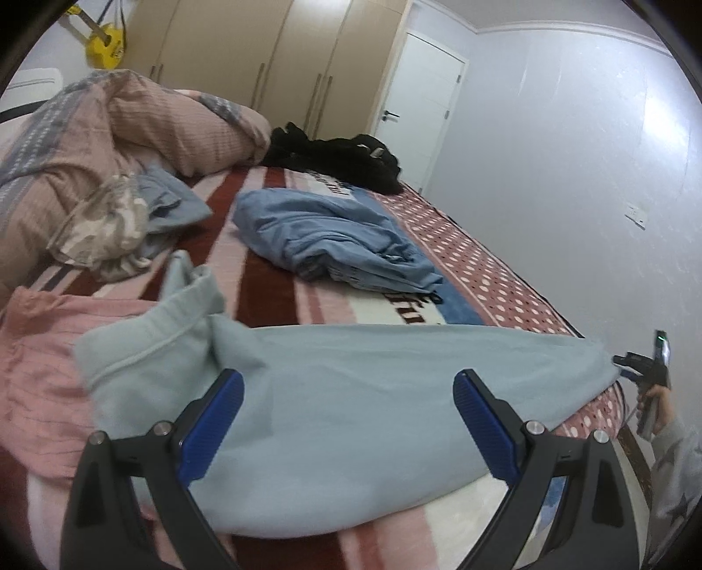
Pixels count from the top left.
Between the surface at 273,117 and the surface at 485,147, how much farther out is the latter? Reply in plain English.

The surface at 485,147 is farther from the camera than the surface at 273,117 by 0.41 m.

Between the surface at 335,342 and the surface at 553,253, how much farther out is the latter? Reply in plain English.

The surface at 553,253 is farther from the camera than the surface at 335,342 by 1.17 m.

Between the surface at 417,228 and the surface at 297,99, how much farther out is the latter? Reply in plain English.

The surface at 297,99 is farther from the camera than the surface at 417,228 by 0.81 m.

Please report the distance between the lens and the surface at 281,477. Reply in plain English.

Relative to the camera, the surface at 281,477 sits at a depth of 0.15 m.

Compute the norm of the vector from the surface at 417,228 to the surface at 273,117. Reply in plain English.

The direct distance between the surface at 417,228 and the surface at 273,117 works out to 1.56 m.

